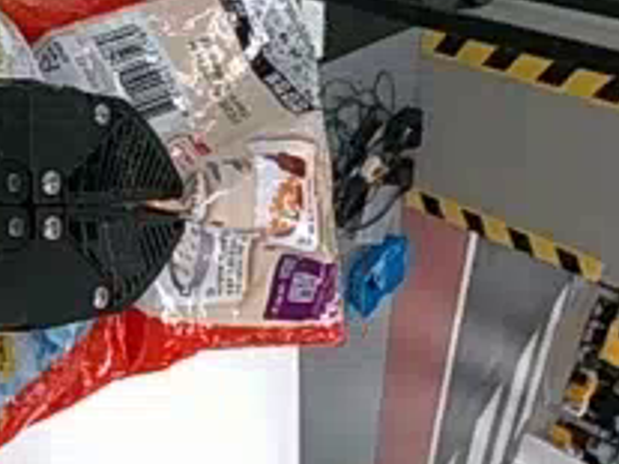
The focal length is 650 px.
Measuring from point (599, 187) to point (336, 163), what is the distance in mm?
852

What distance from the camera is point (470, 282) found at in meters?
3.880

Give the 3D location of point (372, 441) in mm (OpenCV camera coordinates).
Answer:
(339, 1090, 3426)

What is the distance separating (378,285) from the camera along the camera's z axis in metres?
2.477

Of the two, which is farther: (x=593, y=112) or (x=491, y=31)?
(x=593, y=112)

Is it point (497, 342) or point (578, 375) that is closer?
point (497, 342)

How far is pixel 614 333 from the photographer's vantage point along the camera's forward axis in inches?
368.29

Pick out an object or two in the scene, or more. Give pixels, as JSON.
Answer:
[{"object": "red snack bag", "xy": [240, 130]}]

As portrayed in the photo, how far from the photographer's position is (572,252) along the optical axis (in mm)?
2162

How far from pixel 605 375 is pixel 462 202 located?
997.3cm

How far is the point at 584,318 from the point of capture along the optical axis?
931.9 cm

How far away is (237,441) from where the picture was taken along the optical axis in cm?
71.1

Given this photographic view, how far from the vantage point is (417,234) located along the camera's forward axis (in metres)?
2.923

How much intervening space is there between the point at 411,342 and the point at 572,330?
6.267 meters

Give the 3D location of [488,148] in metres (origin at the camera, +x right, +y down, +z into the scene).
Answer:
(0.626, -0.291, 2.192)

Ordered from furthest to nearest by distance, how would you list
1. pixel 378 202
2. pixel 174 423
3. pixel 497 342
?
1. pixel 497 342
2. pixel 378 202
3. pixel 174 423

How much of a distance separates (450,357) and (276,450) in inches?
136.79

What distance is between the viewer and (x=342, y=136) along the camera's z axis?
79.82 inches
